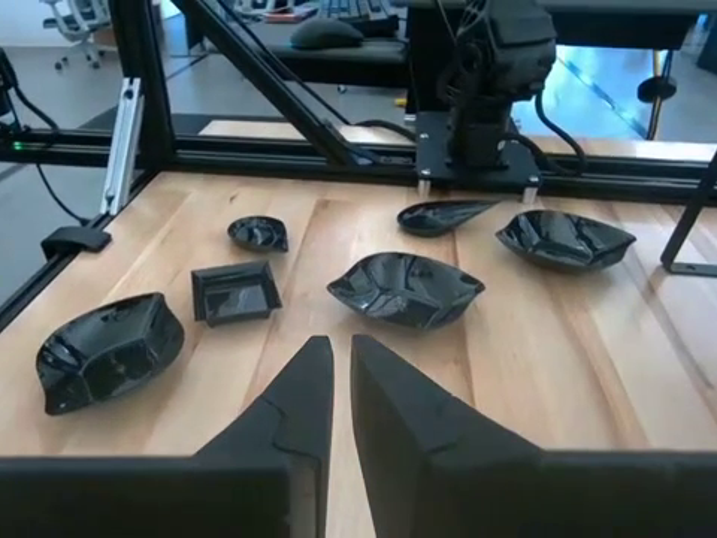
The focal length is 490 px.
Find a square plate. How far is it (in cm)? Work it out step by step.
Pixel: (233, 289)
Edges: (193, 299), (275, 288)
Apparent span = sqrt((275 - 193)^2 + (299 - 288)^2) = 83 px
True span ≈ 6.1 cm
Distance from the camera = focal length * true span / apparent span = 490 * 6.1 / 83 = 36.0 cm
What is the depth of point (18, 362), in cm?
32.9
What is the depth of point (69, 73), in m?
4.071
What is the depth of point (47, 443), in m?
0.276
